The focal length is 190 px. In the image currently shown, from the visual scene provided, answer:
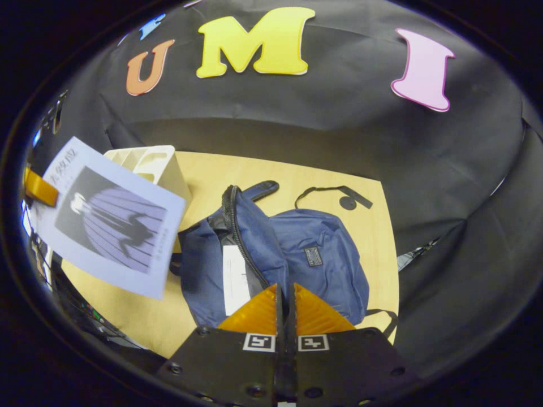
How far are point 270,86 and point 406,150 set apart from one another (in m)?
0.44

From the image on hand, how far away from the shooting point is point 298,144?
1.875ft

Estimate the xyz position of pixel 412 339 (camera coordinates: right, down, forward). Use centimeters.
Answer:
(61.0, 65.8, 40.4)

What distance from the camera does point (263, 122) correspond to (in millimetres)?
533

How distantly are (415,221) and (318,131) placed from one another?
1.888ft

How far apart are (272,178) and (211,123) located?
12.52 inches

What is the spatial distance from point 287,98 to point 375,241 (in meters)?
0.51

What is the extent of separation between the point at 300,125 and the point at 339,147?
0.14m

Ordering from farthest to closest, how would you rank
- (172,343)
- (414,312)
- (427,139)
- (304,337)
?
(414,312) > (427,139) > (172,343) > (304,337)

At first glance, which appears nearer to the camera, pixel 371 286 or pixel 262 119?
pixel 371 286

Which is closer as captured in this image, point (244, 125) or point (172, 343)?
point (172, 343)

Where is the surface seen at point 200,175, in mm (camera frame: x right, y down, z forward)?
(-257, -120, 638)

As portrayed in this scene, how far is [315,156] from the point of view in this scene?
1.969ft

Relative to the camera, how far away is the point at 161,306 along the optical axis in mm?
329

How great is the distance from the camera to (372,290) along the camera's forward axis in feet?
1.14

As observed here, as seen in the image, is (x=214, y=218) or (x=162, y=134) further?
(x=162, y=134)

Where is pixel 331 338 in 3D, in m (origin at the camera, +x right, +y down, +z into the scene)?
(0.026, 0.068, 0.059)

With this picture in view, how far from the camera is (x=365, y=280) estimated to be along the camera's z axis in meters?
0.32

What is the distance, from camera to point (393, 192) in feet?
1.90

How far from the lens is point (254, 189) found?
55.7 cm

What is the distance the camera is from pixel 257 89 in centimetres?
43.7

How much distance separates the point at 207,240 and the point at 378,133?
1.817ft

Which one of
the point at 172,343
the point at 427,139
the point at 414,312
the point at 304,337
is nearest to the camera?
the point at 304,337
